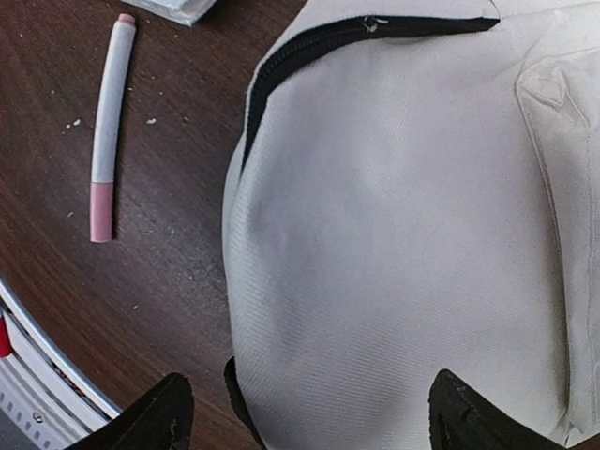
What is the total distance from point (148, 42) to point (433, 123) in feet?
0.489

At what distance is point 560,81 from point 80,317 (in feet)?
0.971

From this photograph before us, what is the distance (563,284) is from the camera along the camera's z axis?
0.419 ft

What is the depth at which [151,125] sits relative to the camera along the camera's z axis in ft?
0.462

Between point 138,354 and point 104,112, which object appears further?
point 138,354

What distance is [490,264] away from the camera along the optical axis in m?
0.134

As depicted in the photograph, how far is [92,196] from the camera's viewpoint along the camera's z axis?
5.30 inches

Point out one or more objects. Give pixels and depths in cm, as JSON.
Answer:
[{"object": "pink marker", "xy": [106, 131], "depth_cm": 13.3}]

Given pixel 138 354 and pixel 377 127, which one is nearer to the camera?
pixel 377 127

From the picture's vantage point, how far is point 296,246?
0.408 ft

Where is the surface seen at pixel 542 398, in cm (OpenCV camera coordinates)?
(14.8, 10.9, 13.8)

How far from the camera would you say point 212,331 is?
0.151 meters

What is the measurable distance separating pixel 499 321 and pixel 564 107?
0.114 m

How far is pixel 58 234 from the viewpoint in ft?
0.477

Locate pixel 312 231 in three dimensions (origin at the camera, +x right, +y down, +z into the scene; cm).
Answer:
(0.3, 0.3, 12.7)

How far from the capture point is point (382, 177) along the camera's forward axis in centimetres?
12.9

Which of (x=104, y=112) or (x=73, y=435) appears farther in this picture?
(x=73, y=435)

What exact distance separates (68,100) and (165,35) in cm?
6.8
